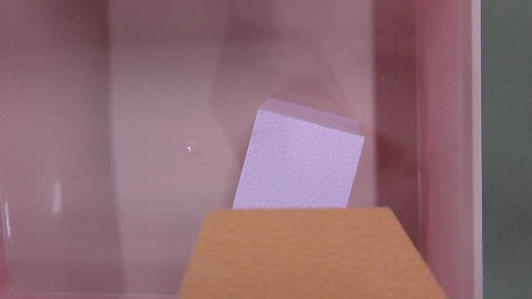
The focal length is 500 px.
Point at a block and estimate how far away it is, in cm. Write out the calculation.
Pixel: (334, 275)
Opposite edges: (185, 275), (432, 275)
Span in pixels = 432 - 185 = 247 px
Physical span ≈ 4.8 cm
Distance = focal length · physical span / span in pixels = 500 · 4.8 / 247 = 9.7 cm
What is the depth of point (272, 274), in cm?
9.9
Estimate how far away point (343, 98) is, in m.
0.334
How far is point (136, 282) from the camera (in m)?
0.365
